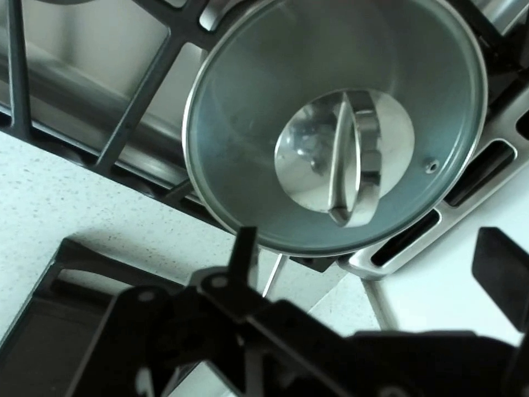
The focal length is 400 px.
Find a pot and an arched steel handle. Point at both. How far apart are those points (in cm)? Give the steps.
Pot: pixel (306, 50), depth ≈ 20.0 cm
Arched steel handle: pixel (357, 117), depth ≈ 20.1 cm
Gap across the image ≈ 4.2 cm
Depth gap = 20.1 - 20.0 = 0.1 cm
Distance = sqrt(gap across the image^2 + depth gap^2) = sqrt(4.2^2 + 0.1^2) = 4.2 cm
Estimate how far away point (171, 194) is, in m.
0.36
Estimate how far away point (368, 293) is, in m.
0.48
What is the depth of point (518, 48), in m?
0.34
